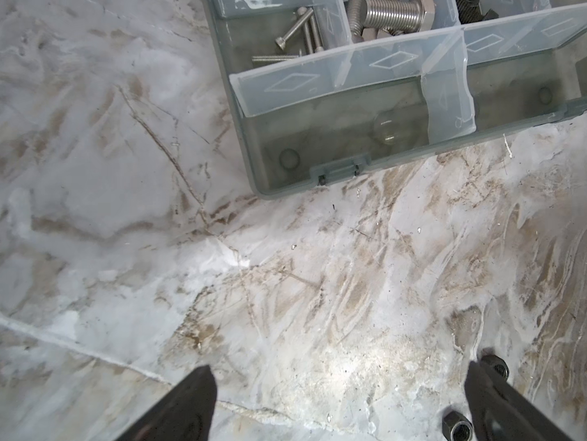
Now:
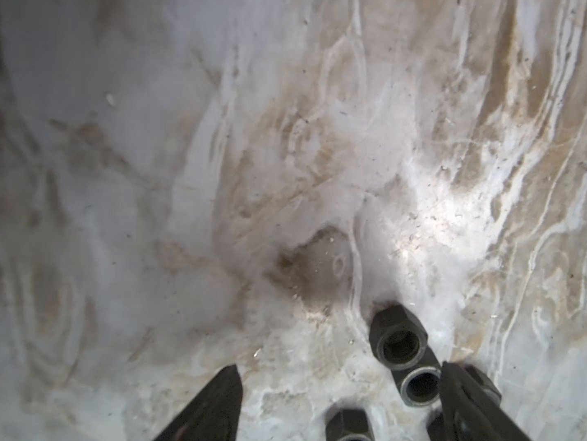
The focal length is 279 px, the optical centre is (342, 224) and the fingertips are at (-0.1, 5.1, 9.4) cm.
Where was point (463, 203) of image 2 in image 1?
[527, 314]
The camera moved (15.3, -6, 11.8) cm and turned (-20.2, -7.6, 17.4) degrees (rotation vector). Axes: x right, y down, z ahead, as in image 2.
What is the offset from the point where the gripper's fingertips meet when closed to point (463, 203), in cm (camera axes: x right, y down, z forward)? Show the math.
Match in image 1: (527, 314)
Lens distortion: small
Corrected for the turn = (527, 314) rotated by (20.2, 7.6, -17.4) degrees = (587, 148)
Shift in x = 587 − 463 = 124 px
Pixels from centre = 587 − 342 = 245 px
Depth = (focal length × move right − pixels from centre × move ahead) ÷ shift = (279 × 15.3 − 245 × 11.8) ÷ 124 = (4268.7 − 2891) ÷ 124 = 1377.7 ÷ 124 = 11.1 cm
Right of the camera = (x − centre x) × depth ÷ focal length = (463 − 342) × 11.1 ÷ 279 = 4.8 cm
Down from the camera = (y − centre y) × depth ÷ focal length = (203 − 224) × 11.1 ÷ 279 = -0.8 cm
Offset = (right, down, depth) − fingertips = (4.8, -0.8, 11.1) − (-0.1, 5.1, 9.4) = (4.9, -5.9, 1.7) cm
Between the fingers? no
